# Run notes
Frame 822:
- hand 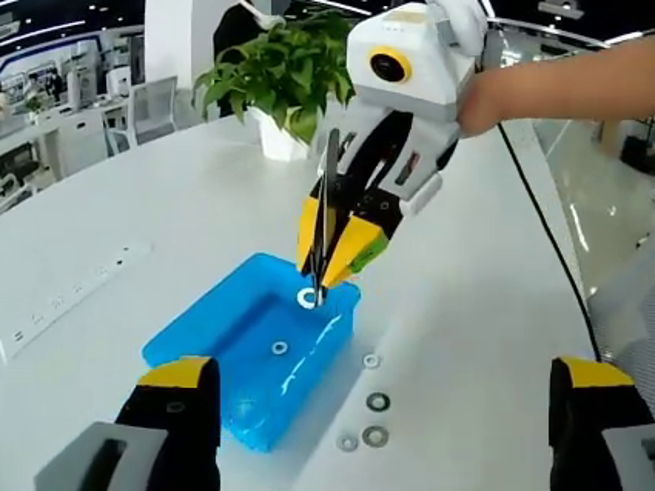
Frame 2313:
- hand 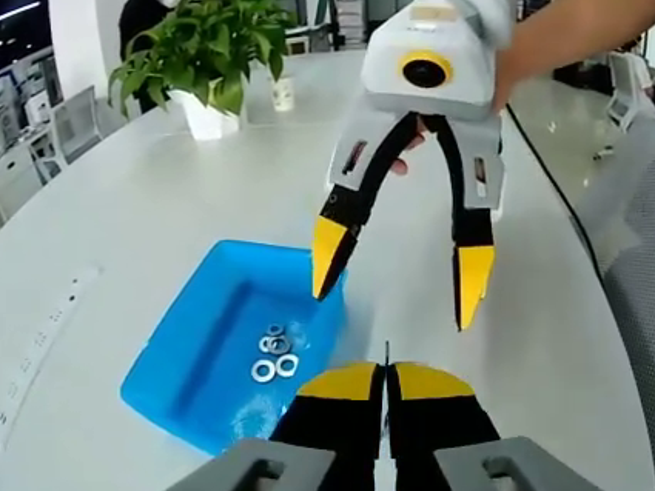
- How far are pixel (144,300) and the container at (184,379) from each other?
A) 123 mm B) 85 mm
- A) 123 mm
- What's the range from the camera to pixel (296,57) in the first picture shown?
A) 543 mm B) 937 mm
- A) 543 mm
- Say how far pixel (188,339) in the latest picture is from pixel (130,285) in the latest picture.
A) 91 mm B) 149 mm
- B) 149 mm
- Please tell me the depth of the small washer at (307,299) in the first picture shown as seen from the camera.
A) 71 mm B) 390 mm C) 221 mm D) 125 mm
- C) 221 mm
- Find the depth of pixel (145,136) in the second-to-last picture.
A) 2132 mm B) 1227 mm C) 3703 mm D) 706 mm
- A) 2132 mm
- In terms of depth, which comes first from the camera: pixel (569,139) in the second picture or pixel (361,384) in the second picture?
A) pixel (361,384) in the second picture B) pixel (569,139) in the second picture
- A) pixel (361,384) in the second picture
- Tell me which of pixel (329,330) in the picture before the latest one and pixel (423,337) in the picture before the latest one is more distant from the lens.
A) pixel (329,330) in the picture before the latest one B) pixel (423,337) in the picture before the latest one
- B) pixel (423,337) in the picture before the latest one
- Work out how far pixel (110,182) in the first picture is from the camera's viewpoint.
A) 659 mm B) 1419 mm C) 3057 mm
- A) 659 mm
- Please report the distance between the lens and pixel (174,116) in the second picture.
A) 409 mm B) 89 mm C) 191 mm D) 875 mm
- D) 875 mm
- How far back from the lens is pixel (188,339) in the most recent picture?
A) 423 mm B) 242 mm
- B) 242 mm
